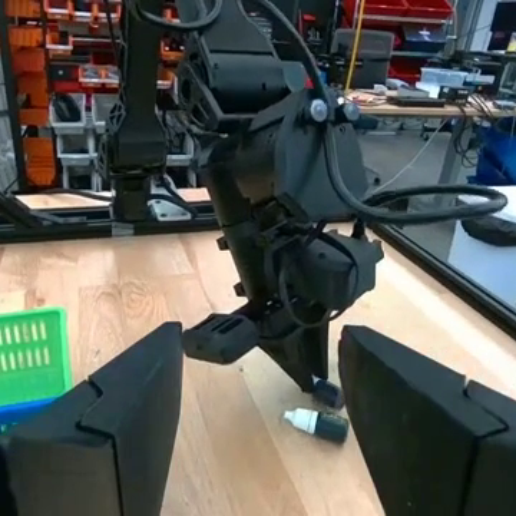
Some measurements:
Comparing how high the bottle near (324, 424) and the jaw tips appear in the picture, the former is lower.
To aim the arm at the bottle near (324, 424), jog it 2.9 inches to the right and 7.3 inches down.
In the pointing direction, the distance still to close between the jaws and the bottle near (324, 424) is 7.5 inches.
